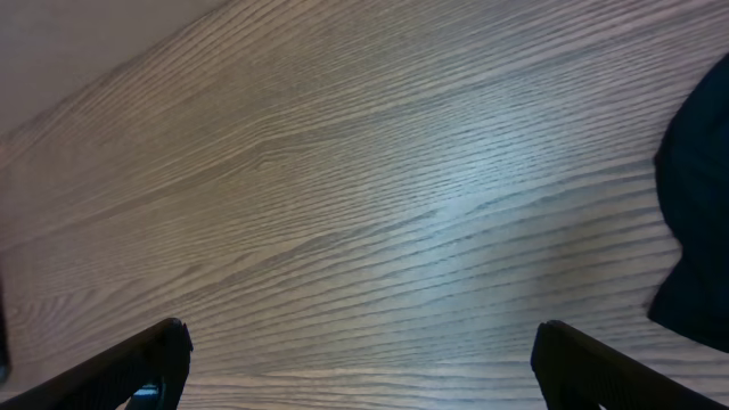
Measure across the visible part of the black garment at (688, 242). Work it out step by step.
True span: about 15.0 cm
Edge pixels: (688, 97), (688, 336)
Span in pixels = 336 - 97 = 239 px
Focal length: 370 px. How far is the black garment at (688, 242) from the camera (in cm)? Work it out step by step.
Depth = focal length * true span / span in pixels = 370 * 15.0 / 239 = 23.2 cm
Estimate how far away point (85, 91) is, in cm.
47.1
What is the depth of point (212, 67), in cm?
38.7
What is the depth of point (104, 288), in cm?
46.2
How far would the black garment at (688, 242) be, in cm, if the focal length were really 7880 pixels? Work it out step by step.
Depth = focal length * true span / span in pixels = 7880 * 15.0 / 239 = 494.6 cm
